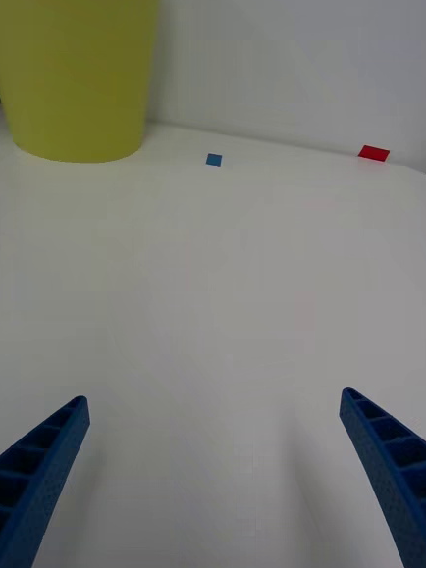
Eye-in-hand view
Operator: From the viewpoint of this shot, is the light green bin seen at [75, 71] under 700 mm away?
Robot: Yes
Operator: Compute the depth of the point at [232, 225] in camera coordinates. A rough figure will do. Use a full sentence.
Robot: The camera's distance to the point at [232, 225] comes out to 385 mm.
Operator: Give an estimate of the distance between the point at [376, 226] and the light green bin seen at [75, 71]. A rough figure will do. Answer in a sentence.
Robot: A string stretched from the point at [376, 226] to the light green bin seen at [75, 71] would measure 351 mm.
